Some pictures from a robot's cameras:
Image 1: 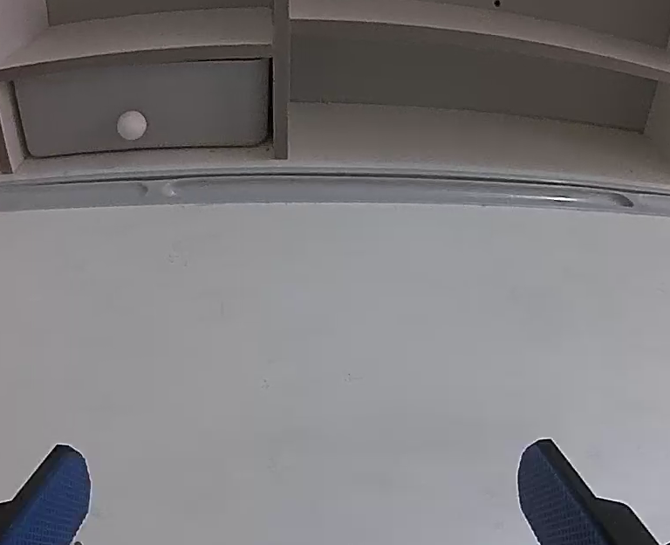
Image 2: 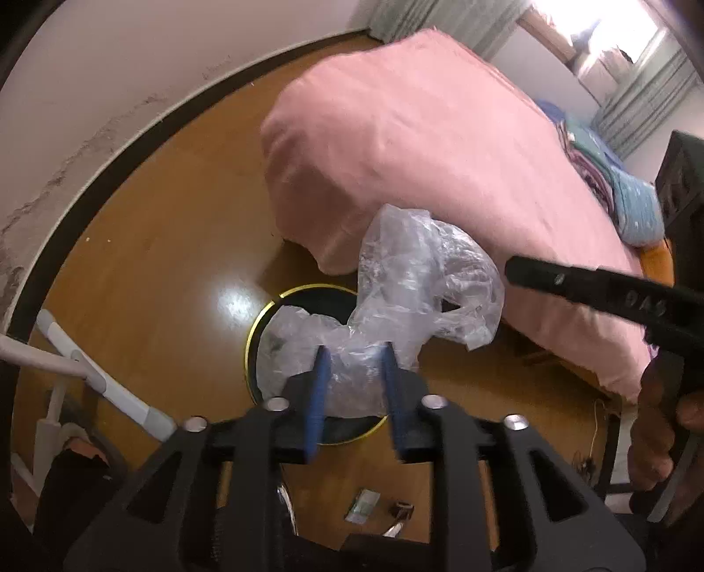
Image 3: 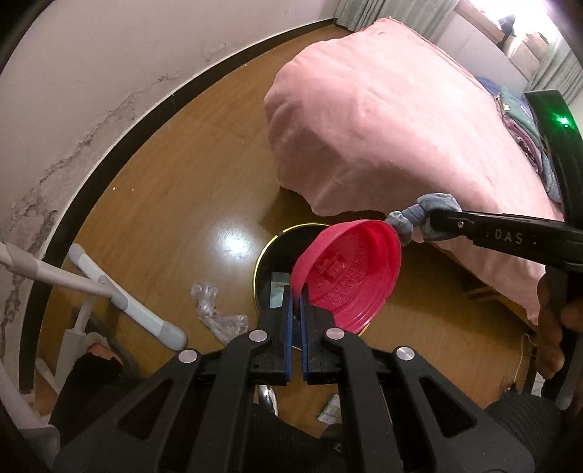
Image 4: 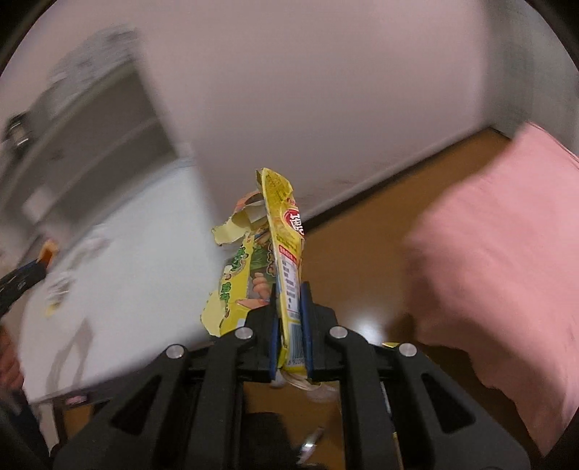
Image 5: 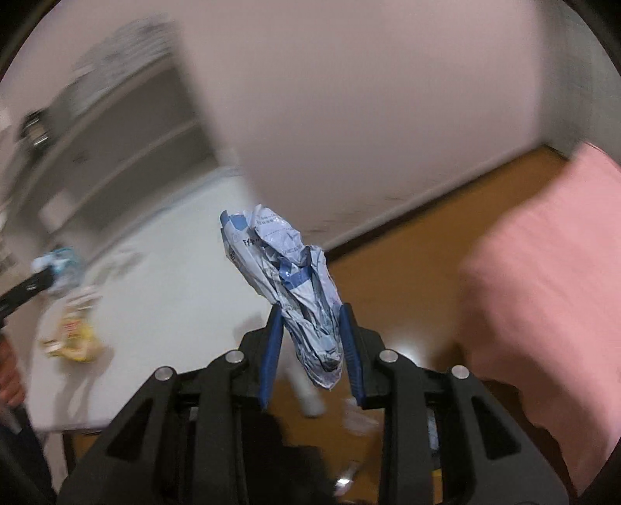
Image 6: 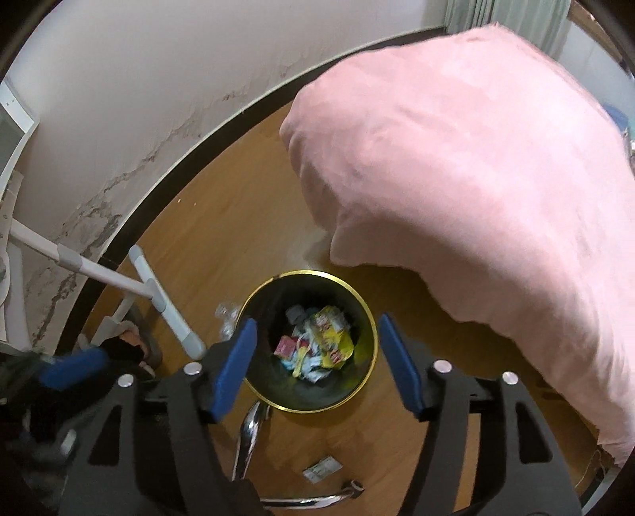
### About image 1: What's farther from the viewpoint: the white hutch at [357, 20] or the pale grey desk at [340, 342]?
The white hutch, it's more distant.

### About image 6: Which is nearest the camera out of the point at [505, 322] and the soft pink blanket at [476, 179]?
That would be the soft pink blanket at [476, 179].

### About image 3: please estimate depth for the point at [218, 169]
Depth: 69.4 cm.

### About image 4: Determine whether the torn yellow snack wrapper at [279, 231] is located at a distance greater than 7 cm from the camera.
Yes.

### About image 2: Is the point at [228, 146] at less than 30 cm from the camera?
No.

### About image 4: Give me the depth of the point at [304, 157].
Around 85.3 cm.

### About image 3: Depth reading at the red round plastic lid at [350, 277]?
I'd estimate 15.6 cm.

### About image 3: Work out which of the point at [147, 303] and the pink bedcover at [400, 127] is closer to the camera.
The pink bedcover at [400, 127] is closer.

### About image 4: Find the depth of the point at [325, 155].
It's roughly 89.1 cm from the lens.

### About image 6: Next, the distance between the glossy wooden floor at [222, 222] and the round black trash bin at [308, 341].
46.3 cm or so.

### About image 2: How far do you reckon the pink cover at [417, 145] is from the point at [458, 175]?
Looks like 7.5 cm.

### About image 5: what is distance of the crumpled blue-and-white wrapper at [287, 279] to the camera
12.6 cm or so.

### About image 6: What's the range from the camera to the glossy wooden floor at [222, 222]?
I'd say 74.5 cm.

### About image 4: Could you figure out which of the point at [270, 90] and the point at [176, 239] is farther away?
The point at [270, 90] sits farther back.

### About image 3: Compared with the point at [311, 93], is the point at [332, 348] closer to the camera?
Yes.

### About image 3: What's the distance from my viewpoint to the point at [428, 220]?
The depth is 17.2 cm.

